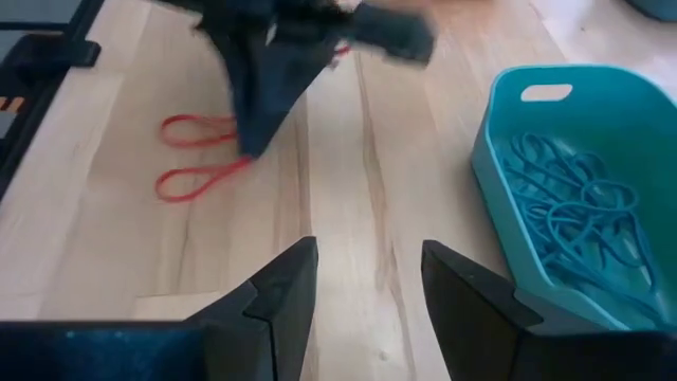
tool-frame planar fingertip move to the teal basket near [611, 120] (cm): right by 16, up by 2
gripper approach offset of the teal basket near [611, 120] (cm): 13
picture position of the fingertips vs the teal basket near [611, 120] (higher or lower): lower
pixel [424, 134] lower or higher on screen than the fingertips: higher
